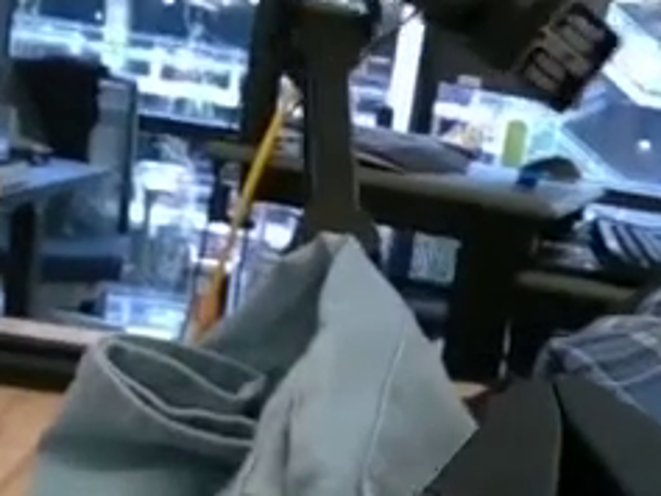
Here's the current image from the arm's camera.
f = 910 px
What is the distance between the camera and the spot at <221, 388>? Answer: 0.420m
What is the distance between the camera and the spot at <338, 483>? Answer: 0.292m
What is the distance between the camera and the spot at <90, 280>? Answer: 3.020m
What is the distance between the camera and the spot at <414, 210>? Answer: 1.015m
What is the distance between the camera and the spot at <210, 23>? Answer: 3.227m
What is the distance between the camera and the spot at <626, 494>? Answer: 0.071m
